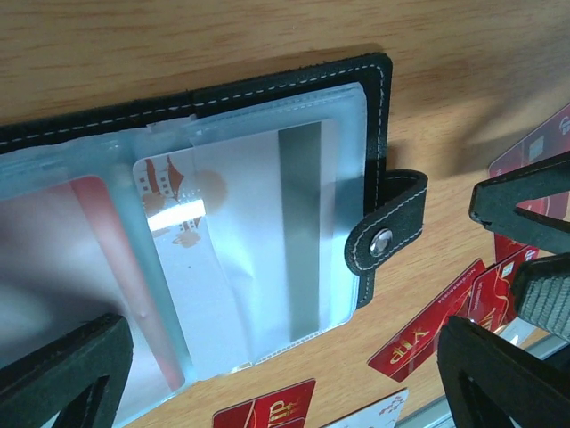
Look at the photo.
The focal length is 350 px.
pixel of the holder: <268, 89>
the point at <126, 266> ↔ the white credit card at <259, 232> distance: 3.6 cm
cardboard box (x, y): Can't see any cardboard box
